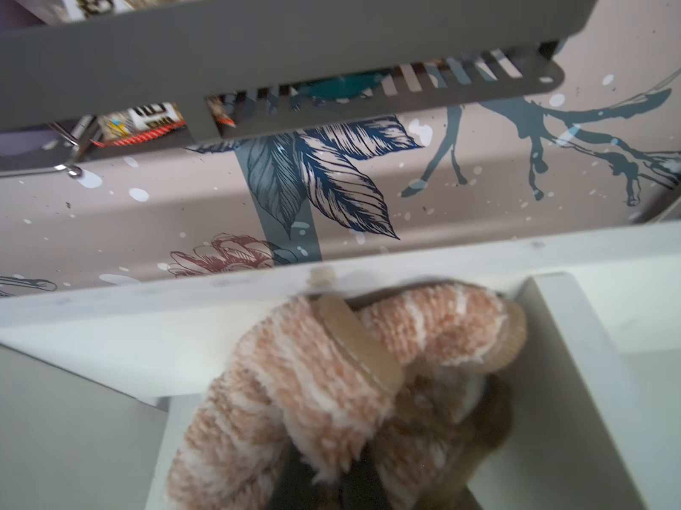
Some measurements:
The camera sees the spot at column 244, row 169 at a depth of 0.387 meters.
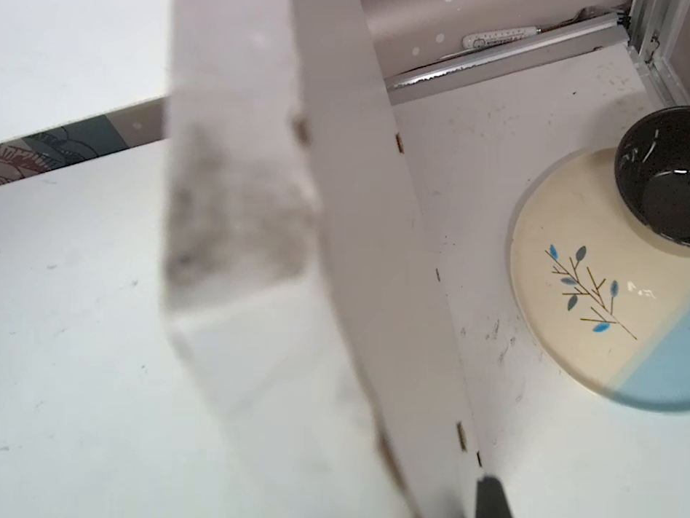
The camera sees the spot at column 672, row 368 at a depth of 0.326 meters.
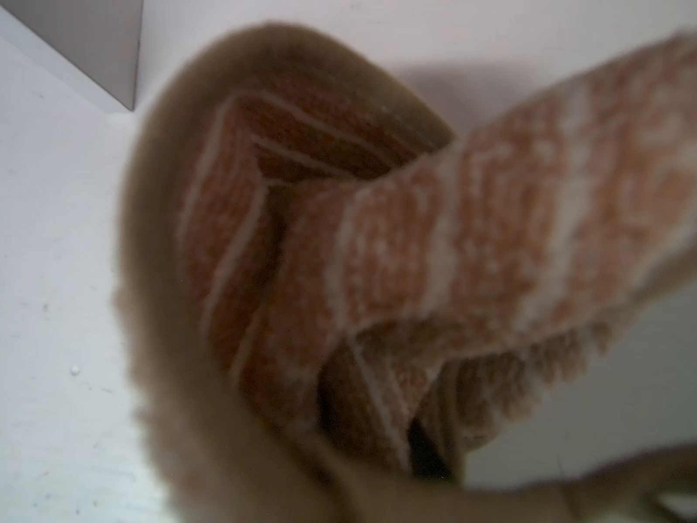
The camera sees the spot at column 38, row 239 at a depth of 0.104 meters.
